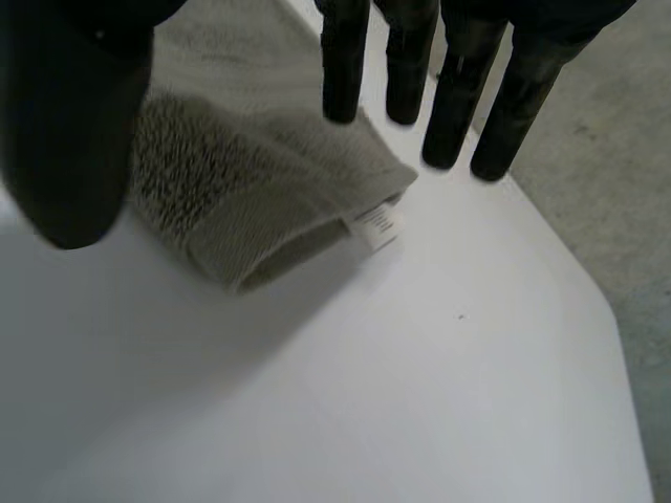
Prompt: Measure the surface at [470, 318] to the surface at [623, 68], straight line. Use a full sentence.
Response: The 3D distance between the surface at [470, 318] and the surface at [623, 68] comes to 445 millimetres.

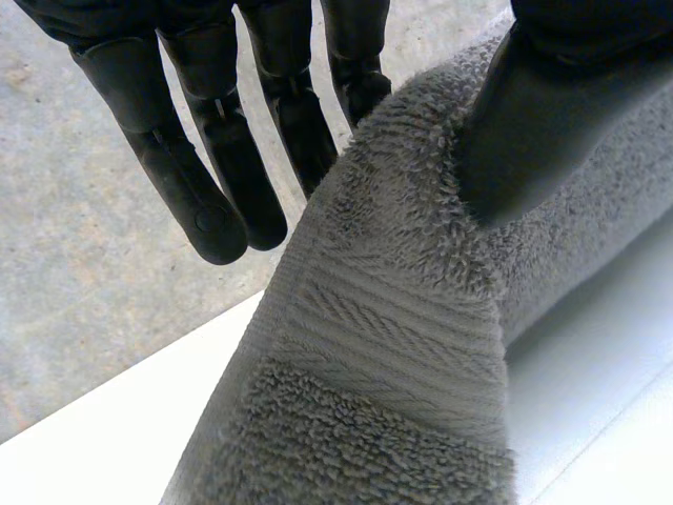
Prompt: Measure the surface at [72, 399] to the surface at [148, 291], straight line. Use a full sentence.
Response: The 3D distance between the surface at [72, 399] and the surface at [148, 291] comes to 181 millimetres.

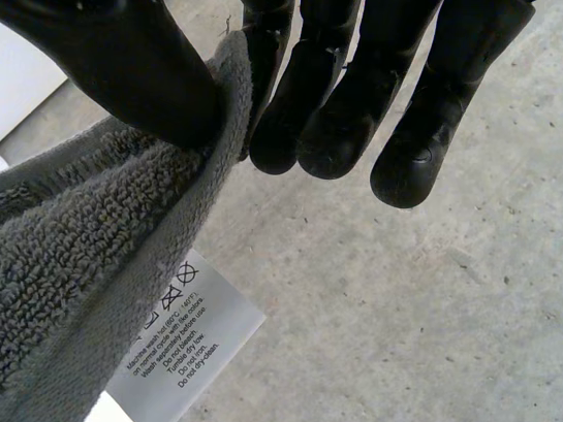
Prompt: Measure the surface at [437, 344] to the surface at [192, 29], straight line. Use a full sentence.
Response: The 3D distance between the surface at [437, 344] and the surface at [192, 29] comes to 811 millimetres.

